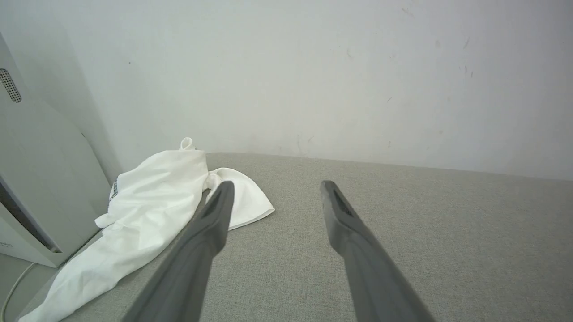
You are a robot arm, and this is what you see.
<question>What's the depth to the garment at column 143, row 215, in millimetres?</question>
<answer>approx. 312 mm</answer>
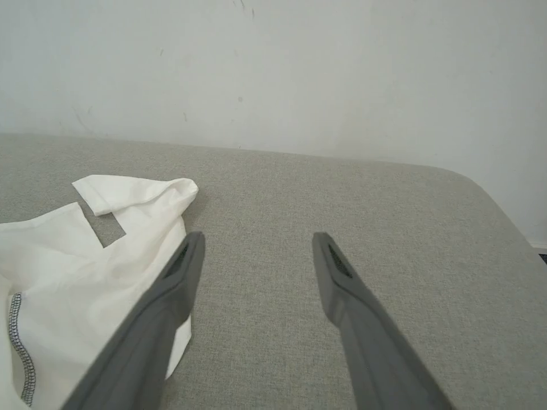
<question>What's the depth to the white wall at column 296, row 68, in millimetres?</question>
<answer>approx. 535 mm</answer>
